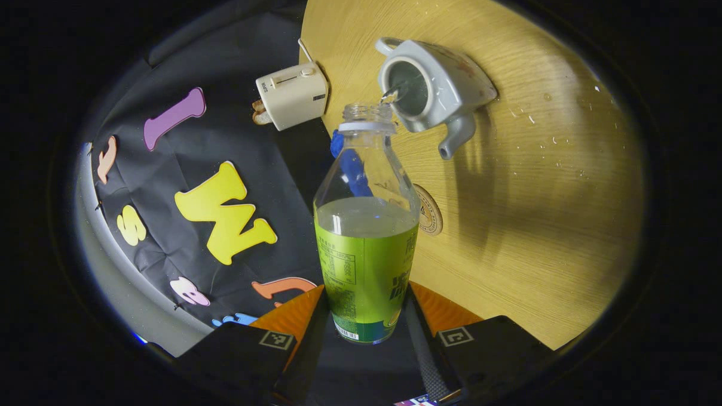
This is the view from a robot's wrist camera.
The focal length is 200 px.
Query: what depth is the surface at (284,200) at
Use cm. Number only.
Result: 57.1
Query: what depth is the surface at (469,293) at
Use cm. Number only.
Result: 30.6
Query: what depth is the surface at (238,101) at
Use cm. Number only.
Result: 43.9
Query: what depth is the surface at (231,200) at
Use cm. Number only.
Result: 52.1
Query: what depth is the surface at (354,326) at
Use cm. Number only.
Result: 11.0
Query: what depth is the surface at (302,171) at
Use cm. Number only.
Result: 56.5
